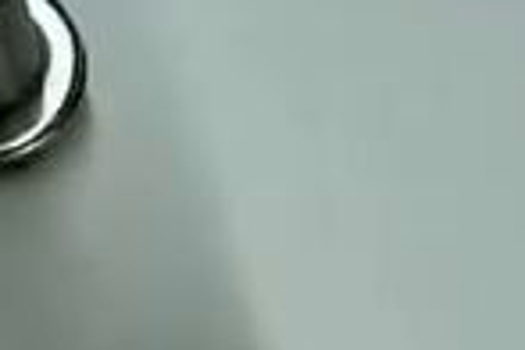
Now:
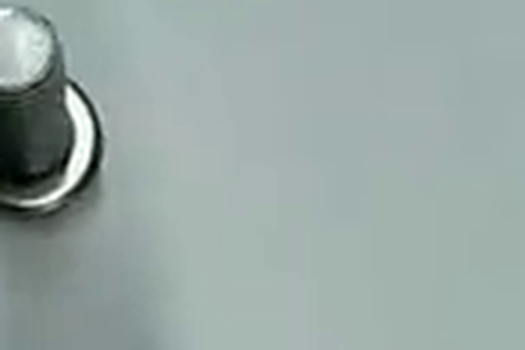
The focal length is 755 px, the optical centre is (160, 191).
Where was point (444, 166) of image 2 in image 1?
[515, 75]
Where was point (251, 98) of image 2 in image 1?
[272, 5]
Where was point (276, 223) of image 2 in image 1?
[317, 155]
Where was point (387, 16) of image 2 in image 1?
out of view
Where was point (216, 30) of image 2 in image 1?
out of view
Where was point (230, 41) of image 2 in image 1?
out of view
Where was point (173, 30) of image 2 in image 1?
out of view
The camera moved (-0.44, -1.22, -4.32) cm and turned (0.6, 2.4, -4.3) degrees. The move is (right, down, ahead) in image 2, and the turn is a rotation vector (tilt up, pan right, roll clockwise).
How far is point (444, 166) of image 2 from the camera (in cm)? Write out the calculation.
Match in image 1: (515, 75)
Lens distortion: too large to triangulate
Estimated depth ≈ 21.1 cm
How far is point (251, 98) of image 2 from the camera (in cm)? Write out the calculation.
Match in image 1: (272, 5)
Lens distortion: too large to triangulate
Estimated depth ≈ 21.1 cm
